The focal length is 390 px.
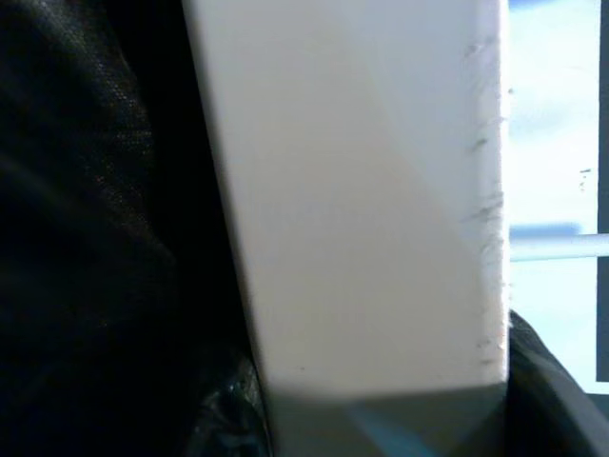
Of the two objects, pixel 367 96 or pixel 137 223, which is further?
pixel 137 223

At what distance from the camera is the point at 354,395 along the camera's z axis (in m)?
0.063

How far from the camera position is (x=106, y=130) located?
7.0 cm

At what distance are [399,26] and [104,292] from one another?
76 millimetres

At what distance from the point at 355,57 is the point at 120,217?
0.054 metres

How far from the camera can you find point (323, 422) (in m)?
0.065

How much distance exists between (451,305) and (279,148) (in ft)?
0.114

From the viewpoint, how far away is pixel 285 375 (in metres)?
0.063

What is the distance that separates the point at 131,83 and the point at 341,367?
0.194 ft

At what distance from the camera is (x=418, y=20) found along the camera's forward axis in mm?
50

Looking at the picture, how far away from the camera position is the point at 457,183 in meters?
0.055

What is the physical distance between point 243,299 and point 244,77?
0.034 meters

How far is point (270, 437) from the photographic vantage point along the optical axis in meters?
0.067

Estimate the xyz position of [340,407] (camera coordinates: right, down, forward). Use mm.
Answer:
(6, 30, 64)

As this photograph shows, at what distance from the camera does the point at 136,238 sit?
0.253 ft

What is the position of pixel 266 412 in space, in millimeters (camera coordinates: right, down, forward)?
(-7, 33, 66)

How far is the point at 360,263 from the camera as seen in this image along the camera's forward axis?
0.058 meters

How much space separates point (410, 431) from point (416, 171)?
4.2cm

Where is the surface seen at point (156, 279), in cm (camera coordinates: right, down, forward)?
(-3.0, 1.1, 7.8)
